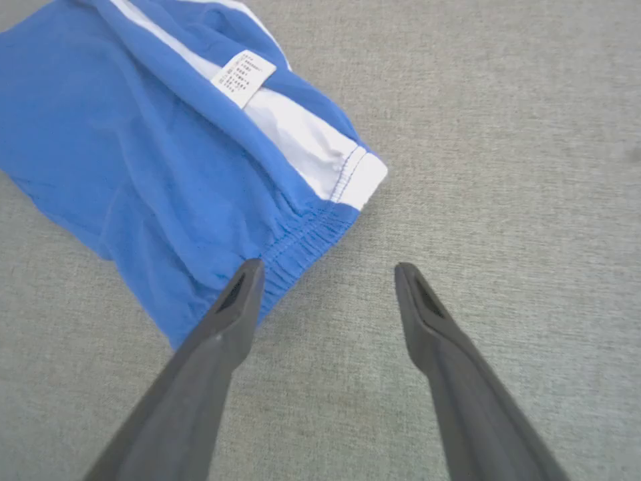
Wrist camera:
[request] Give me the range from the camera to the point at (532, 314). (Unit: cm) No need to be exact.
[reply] 14 centimeters
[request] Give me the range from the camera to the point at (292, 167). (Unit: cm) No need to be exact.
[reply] 14 centimeters
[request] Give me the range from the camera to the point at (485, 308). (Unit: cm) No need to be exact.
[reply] 15 centimeters
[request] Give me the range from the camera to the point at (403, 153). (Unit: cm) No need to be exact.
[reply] 17 centimeters
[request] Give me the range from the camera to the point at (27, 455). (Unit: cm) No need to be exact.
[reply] 17 centimeters
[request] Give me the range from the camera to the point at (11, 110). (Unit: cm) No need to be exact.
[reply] 19 centimeters
